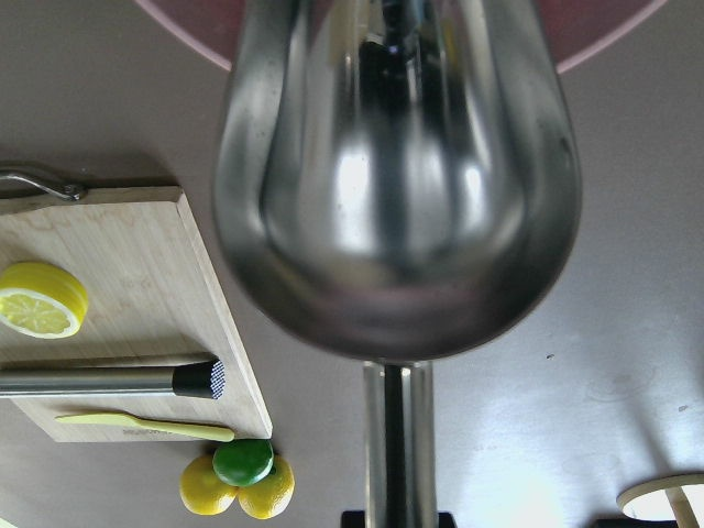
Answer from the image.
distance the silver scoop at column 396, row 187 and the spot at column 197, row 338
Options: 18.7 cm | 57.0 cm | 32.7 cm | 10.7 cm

32.7 cm

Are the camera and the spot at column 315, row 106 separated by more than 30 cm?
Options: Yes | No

No

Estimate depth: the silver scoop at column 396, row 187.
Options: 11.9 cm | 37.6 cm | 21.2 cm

11.9 cm

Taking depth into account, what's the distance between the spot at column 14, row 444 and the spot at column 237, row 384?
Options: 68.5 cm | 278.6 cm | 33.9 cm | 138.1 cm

33.9 cm

